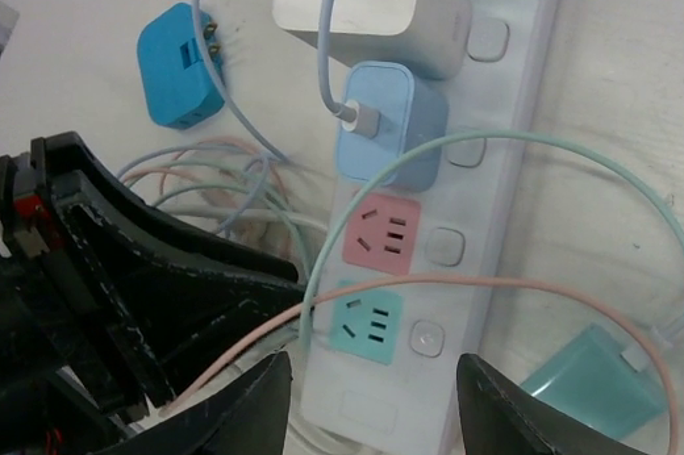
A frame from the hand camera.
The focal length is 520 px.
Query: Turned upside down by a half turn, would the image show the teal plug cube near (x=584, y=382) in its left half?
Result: yes
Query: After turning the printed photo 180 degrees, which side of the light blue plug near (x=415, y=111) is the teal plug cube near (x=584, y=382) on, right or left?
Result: left
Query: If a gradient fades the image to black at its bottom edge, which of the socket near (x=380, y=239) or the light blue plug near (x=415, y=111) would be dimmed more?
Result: the socket
